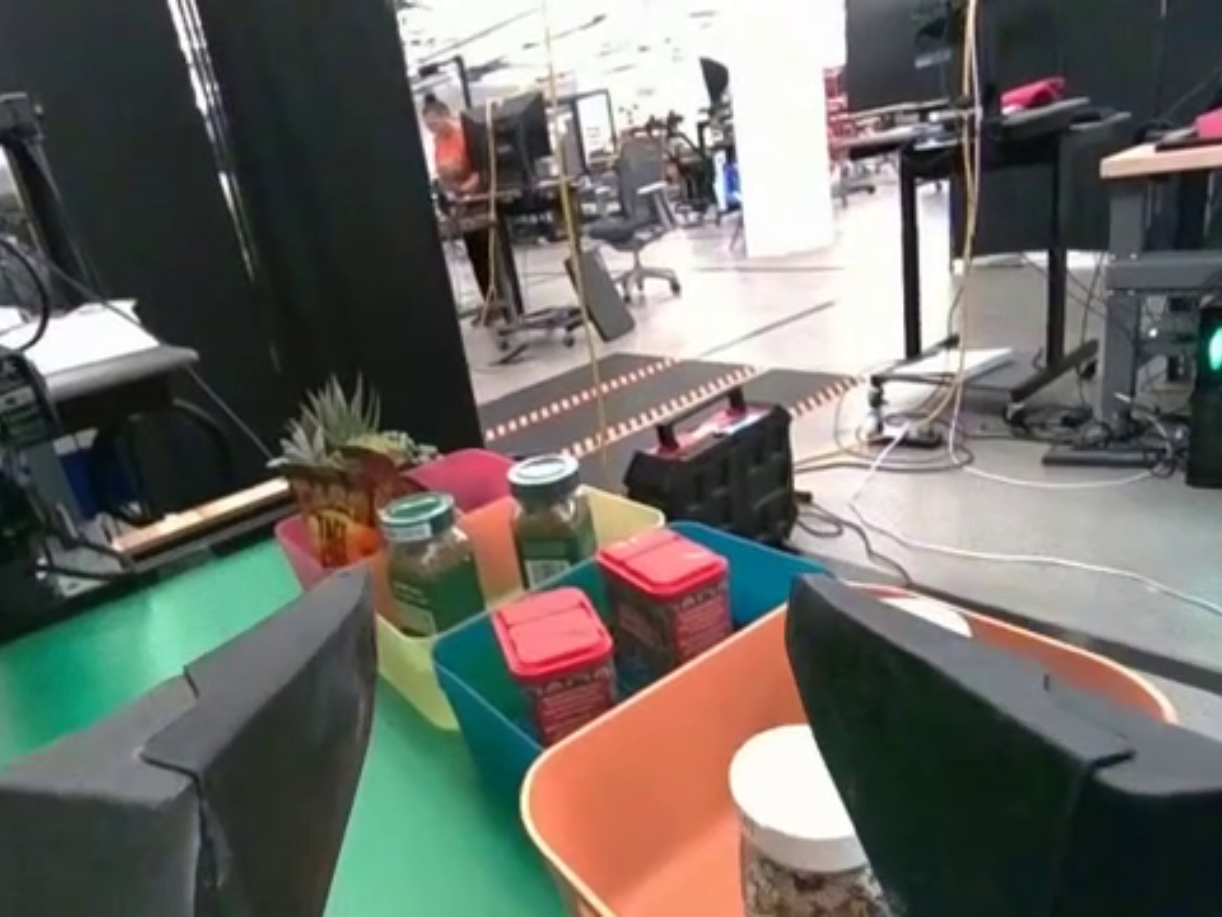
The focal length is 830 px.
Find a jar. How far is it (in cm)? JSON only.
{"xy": [553, 523], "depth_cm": 50.0}
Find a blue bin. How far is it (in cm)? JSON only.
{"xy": [767, 574], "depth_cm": 45.8}
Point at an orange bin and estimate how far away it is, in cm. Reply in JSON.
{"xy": [627, 793], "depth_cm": 33.1}
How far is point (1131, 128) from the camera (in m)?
2.292
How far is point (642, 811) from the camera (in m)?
0.335
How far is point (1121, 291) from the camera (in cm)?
234.8
